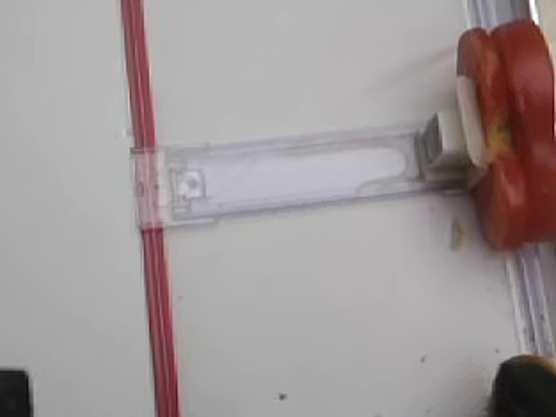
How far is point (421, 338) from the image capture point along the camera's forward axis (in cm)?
39.1

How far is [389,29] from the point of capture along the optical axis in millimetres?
418

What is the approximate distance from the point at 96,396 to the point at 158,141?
0.397 feet

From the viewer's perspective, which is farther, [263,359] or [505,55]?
[263,359]

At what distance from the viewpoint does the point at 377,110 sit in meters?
0.411

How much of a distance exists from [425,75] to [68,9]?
17.4 centimetres

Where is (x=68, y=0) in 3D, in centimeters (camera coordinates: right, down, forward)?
(-10.1, -10.0, 42.2)

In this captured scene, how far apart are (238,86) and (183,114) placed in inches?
1.16

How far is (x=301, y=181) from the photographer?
1.328ft

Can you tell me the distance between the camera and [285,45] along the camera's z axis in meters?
0.417

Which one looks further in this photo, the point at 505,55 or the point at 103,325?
the point at 103,325

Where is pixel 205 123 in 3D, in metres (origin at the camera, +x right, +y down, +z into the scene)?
(-0.034, -0.040, 0.411)

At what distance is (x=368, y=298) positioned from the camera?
15.54 inches

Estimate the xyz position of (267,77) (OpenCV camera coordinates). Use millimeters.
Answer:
(-5, -62, 414)

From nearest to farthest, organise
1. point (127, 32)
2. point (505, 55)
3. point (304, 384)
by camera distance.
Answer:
1. point (505, 55)
2. point (304, 384)
3. point (127, 32)

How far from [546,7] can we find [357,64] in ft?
0.304

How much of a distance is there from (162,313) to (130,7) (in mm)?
148

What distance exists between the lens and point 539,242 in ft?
1.188

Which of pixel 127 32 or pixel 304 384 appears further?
pixel 127 32

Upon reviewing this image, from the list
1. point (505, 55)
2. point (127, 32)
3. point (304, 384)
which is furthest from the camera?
point (127, 32)

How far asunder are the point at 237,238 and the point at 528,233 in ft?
0.422

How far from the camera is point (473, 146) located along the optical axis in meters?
0.351

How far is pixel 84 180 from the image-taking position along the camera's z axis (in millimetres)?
406
